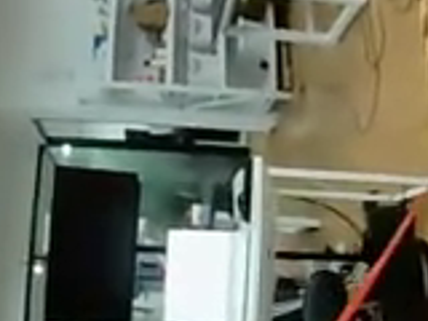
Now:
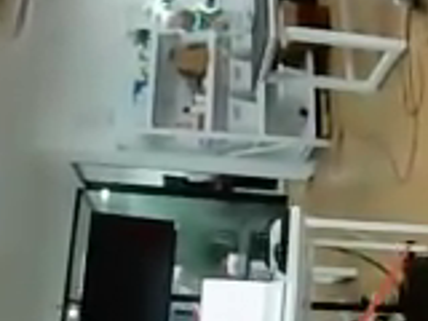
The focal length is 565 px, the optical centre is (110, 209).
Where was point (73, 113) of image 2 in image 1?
[33, 69]
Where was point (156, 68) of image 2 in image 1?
[116, 22]
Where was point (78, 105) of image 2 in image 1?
[38, 61]
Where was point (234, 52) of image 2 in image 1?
[193, 5]
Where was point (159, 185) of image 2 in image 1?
[120, 139]
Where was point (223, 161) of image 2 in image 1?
[184, 114]
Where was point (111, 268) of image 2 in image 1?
[74, 222]
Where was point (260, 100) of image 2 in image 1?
[221, 53]
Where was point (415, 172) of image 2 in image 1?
[377, 123]
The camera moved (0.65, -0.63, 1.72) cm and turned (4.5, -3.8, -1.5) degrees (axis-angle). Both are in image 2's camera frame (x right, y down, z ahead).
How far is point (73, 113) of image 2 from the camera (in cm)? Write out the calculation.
Match in image 1: (33, 69)
Lens distortion: small
With the camera's turn undone = (33, 69) rotated by (-4.5, 3.8, 1.5) degrees = (75, 115)
Disparity in x = 75 − 73 = 2 px, too small to triangulate
Depth by eye ≈ 495.2 cm
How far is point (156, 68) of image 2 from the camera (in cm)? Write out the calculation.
Match in image 1: (116, 22)
Lens distortion: too large to triangulate
Depth by eye ≈ 467.5 cm
